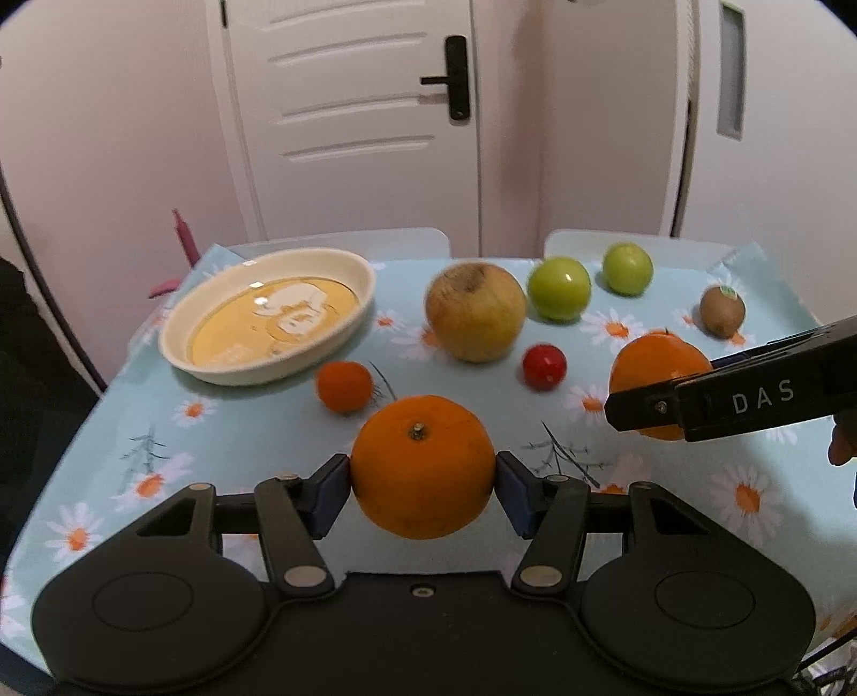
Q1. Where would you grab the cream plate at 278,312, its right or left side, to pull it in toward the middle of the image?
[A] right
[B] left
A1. [A] right

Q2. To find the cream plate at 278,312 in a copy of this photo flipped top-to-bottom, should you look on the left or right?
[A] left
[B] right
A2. [A] left

